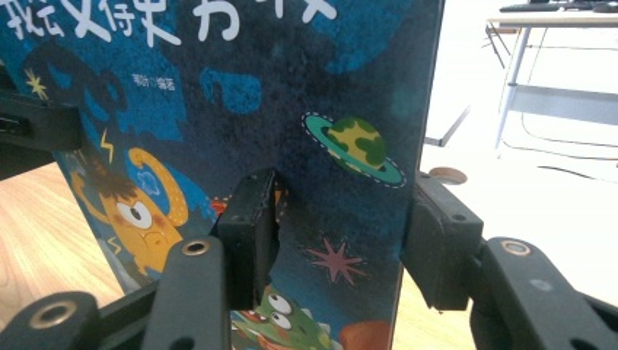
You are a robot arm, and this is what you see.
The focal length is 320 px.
[INFO] distance camera to pixel (424, 325): 0.245 meters.
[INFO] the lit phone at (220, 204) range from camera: Not found.
[INFO] pixel (161, 83) depth estimate: 0.108 meters.
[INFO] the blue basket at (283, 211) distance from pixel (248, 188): Not visible.
[INFO] book (x, y): (255, 94)
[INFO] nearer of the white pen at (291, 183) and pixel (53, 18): Not in view.
